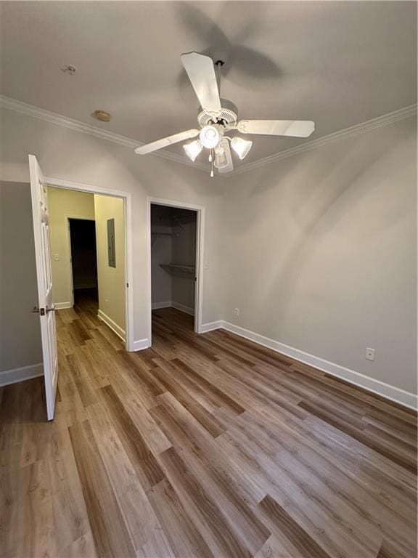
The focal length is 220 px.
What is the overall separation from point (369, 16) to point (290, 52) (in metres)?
0.42

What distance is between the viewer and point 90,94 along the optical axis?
6.15ft

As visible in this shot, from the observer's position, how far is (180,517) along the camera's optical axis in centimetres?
120

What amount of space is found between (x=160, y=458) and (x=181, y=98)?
110 inches

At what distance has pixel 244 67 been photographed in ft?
5.14

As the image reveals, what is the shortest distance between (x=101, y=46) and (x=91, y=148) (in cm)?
118

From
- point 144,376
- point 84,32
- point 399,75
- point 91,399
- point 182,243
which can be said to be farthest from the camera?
point 182,243

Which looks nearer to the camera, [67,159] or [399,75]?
[399,75]

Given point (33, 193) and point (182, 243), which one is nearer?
point (33, 193)

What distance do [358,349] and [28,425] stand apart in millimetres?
3165

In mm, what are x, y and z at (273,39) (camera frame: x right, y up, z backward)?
(393, 1463, -1361)

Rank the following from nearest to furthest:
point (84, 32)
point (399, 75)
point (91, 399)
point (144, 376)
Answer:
point (84, 32), point (399, 75), point (91, 399), point (144, 376)

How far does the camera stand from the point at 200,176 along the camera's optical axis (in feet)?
11.3

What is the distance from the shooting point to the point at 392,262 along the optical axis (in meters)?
2.16

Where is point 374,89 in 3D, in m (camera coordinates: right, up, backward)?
(1.31, 1.50, -1.76)

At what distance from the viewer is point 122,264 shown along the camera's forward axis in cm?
327

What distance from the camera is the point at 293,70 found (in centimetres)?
159

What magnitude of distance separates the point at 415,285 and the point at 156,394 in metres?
2.66

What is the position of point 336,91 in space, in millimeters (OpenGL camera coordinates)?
(1022, 1505, -1785)

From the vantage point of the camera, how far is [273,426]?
186 centimetres

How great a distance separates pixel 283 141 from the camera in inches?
102

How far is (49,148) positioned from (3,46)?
2.73ft

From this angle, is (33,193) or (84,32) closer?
(84,32)
